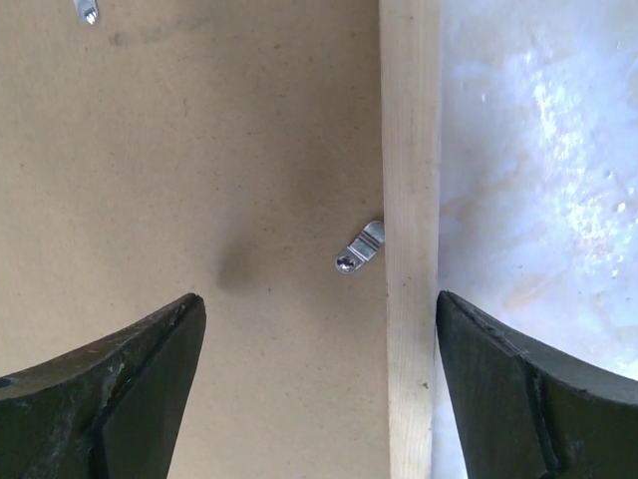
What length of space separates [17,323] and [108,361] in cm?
17.2

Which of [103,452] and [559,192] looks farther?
[559,192]

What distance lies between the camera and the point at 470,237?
5.79 inches

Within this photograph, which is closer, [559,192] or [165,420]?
[165,420]

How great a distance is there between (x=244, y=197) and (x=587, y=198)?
115mm

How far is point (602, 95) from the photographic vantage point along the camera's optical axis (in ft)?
0.40

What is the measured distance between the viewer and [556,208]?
0.448 ft

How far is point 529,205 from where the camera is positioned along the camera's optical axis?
0.14 metres

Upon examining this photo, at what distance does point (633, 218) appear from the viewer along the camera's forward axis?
0.13 m

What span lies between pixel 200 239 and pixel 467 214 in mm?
100

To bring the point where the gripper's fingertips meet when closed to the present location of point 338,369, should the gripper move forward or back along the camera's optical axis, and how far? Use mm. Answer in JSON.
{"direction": "forward", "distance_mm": 28}

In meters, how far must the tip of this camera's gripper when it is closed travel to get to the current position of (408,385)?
0.05

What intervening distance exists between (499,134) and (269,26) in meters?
0.08

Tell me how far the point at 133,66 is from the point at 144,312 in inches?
4.06

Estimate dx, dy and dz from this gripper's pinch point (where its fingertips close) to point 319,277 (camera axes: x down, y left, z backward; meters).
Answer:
(-0.007, 0.000, -0.015)

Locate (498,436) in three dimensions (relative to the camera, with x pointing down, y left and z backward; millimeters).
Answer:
(44, -40, -94)

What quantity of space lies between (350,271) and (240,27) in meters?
0.09

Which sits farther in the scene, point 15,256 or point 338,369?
point 15,256

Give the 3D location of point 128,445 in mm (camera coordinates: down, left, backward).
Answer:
(44, 41, -93)

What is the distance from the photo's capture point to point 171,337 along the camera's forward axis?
0.12m

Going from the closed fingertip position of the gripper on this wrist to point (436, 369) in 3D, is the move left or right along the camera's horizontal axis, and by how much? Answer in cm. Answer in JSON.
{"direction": "right", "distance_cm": 4.4}

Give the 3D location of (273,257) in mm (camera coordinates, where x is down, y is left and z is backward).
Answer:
(7, 17, -165)

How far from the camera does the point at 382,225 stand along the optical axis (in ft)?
0.49

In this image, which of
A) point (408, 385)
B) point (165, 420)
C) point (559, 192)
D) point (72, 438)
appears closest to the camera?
point (72, 438)

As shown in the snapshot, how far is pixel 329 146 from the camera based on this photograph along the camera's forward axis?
143 millimetres

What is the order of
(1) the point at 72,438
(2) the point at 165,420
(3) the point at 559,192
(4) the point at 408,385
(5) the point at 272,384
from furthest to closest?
(5) the point at 272,384 > (4) the point at 408,385 > (3) the point at 559,192 > (2) the point at 165,420 > (1) the point at 72,438

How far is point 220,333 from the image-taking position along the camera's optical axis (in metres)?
0.19
